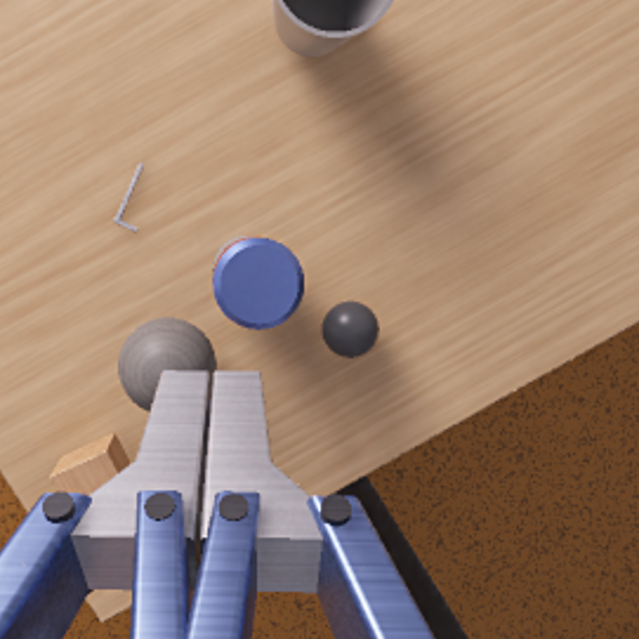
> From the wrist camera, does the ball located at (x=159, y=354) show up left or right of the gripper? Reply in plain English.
To grasp the ball located at (x=159, y=354), the jaws have to slide left.
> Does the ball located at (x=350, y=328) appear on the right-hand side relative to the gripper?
yes
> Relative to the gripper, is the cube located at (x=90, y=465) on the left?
yes
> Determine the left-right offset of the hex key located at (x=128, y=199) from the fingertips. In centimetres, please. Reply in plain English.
Measured left/right from the fingertips, the hex key located at (x=128, y=199) sits 9.1 cm to the left.
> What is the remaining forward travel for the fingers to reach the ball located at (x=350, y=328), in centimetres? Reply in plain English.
The axial distance from the jaws to the ball located at (x=350, y=328) is 27.9 cm.
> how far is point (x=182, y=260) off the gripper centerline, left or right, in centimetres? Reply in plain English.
Measured sideways from the fingers, the position of point (x=182, y=260) is 5.2 cm to the left.
